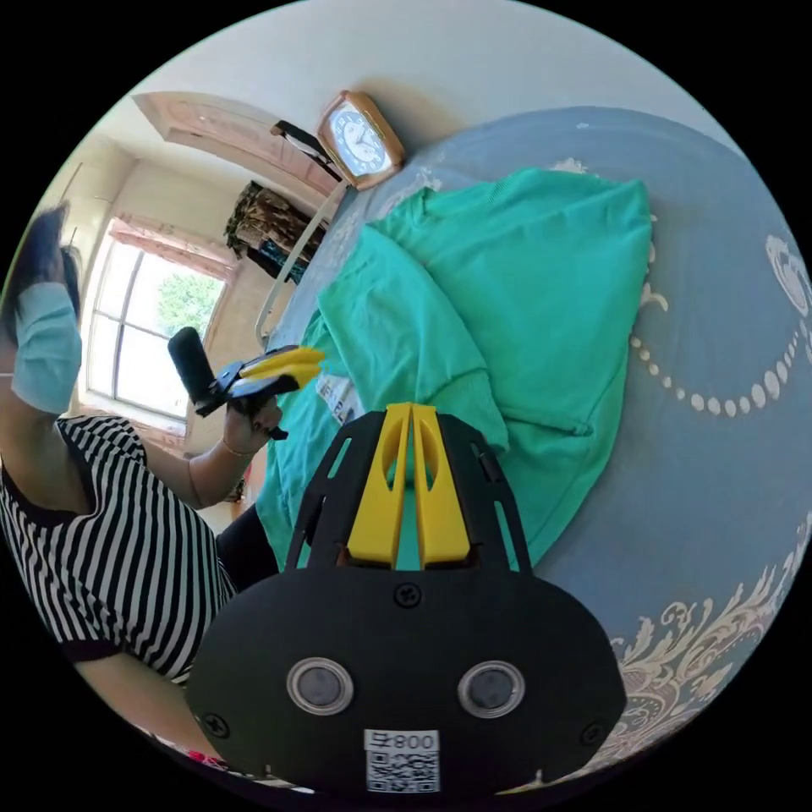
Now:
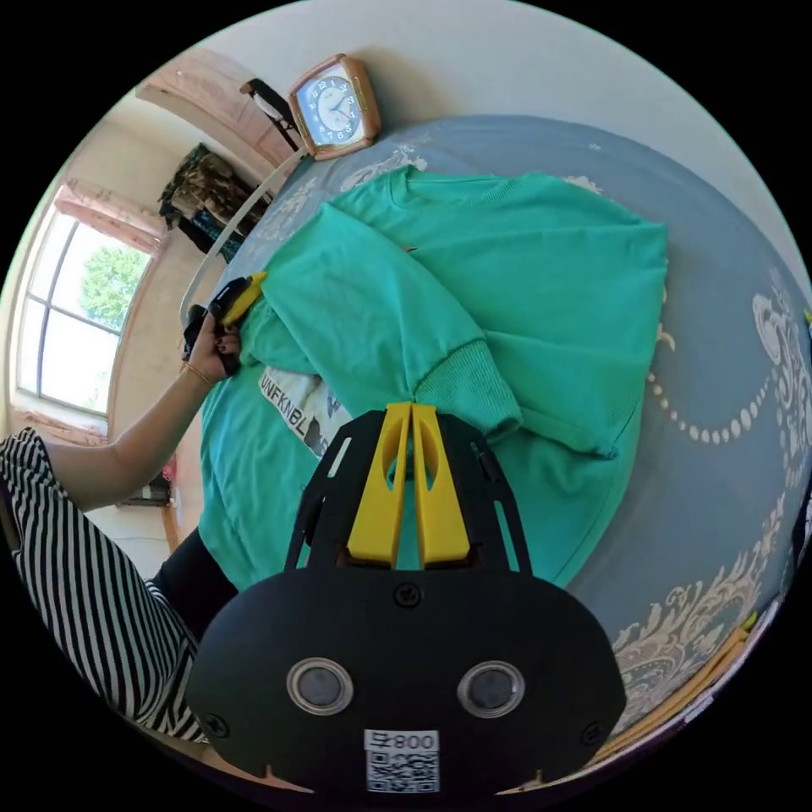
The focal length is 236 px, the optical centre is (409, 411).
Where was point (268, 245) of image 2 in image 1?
[326, 272]
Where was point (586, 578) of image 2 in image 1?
[561, 563]
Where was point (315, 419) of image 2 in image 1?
[351, 408]
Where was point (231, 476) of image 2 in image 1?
[288, 459]
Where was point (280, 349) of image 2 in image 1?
[329, 359]
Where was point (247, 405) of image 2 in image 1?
[305, 403]
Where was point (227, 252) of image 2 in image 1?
[296, 277]
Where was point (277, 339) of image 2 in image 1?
[327, 351]
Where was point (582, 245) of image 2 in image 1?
[560, 227]
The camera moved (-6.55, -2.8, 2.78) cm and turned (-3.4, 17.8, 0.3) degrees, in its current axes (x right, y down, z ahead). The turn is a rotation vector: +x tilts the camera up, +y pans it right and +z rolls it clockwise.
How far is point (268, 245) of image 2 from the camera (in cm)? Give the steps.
Match in image 1: (326, 272)
Lens distortion: too large to triangulate
Depth ≈ 44.8 cm
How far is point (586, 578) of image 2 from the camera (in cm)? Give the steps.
Match in image 1: (561, 563)
Lens distortion: too large to triangulate
Depth ≈ 10.8 cm
